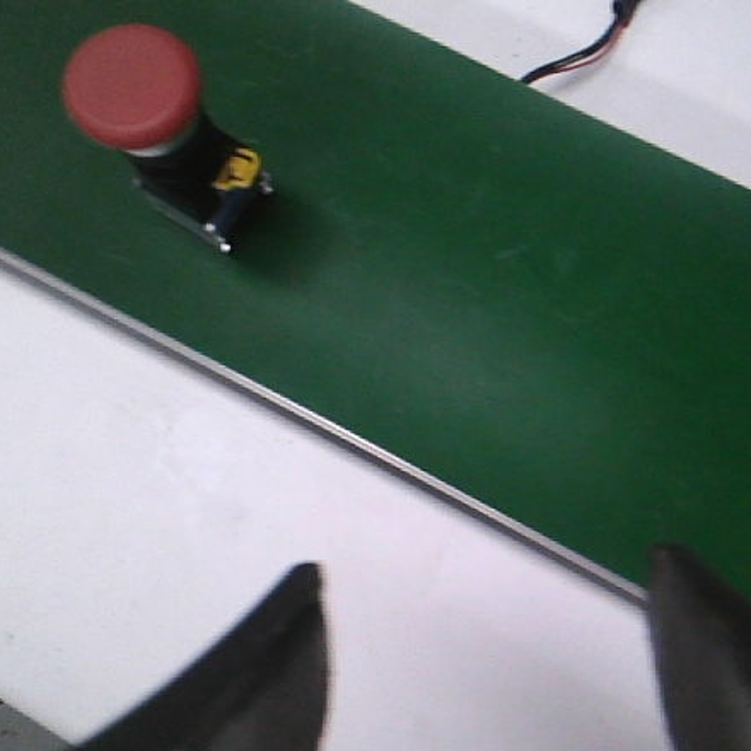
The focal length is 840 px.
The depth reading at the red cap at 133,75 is 23.7 cm.
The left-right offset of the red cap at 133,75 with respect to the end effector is 10.1 cm to the left.
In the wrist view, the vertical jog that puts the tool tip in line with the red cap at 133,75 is 7.0 cm up.
